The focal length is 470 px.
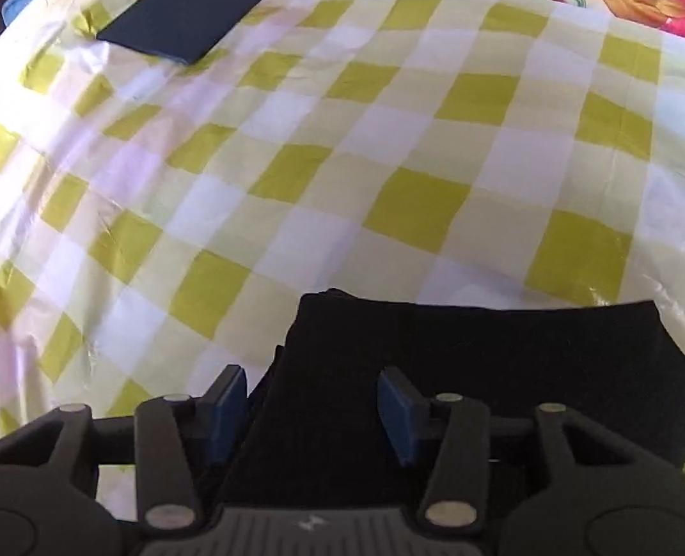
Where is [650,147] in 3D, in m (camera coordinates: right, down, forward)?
(0.205, -0.083, 0.257)

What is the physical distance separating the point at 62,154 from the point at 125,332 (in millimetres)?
237

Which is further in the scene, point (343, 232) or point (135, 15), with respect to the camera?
point (135, 15)

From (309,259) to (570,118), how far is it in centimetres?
20.3

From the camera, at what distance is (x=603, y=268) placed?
0.773 ft

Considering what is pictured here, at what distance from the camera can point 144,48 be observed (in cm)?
48.3

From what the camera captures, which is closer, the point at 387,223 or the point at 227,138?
the point at 387,223

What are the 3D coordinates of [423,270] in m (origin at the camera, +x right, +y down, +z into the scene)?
(0.047, -0.004, 0.270)

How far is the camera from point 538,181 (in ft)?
0.899

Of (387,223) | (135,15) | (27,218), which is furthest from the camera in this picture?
(135,15)

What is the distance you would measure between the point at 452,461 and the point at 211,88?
45.4 centimetres

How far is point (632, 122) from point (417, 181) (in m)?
0.162

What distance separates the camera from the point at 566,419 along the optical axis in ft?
0.261

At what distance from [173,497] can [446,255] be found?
0.232 metres

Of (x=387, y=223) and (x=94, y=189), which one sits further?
(x=94, y=189)

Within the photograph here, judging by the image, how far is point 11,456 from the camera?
6.1cm

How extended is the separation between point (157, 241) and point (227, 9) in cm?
37.4

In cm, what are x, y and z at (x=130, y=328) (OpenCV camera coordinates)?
(-15.4, 3.8, 32.1)

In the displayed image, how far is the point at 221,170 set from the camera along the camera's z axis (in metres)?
0.369

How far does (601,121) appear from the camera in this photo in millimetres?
276

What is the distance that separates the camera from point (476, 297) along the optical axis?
253mm

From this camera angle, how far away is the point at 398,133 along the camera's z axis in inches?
13.07

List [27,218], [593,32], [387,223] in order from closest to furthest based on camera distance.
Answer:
[387,223] → [593,32] → [27,218]
